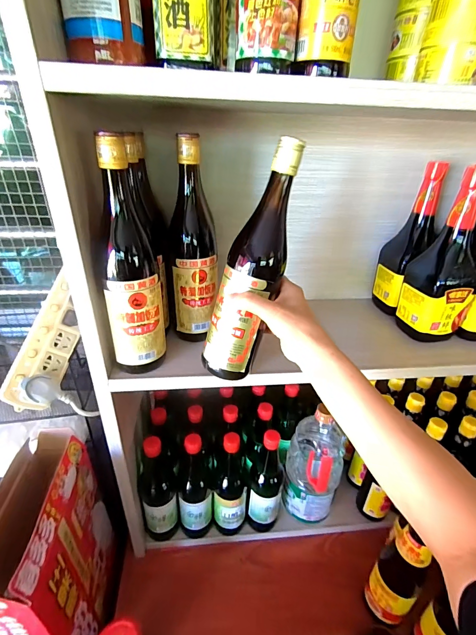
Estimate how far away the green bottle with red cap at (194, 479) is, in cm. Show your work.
Edges: (194, 433), (194, 538)
Actual size ≈ 20.9 cm
Size in the image = 538 − 433 = 105 px
Focal length ≈ 330 px
Depth = focal length × actual size / size in the image = 330 × 20.9 / 105 = 65.7 cm
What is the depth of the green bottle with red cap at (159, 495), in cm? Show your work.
Edges: (153, 436), (162, 540)
Actual size ≈ 20.4 cm
Size in the image = √((162 − 153)² + (540 − 436)²) = 104 px
Depth = focal length × actual size / size in the image = 330 × 20.4 / 104 = 64.7 cm
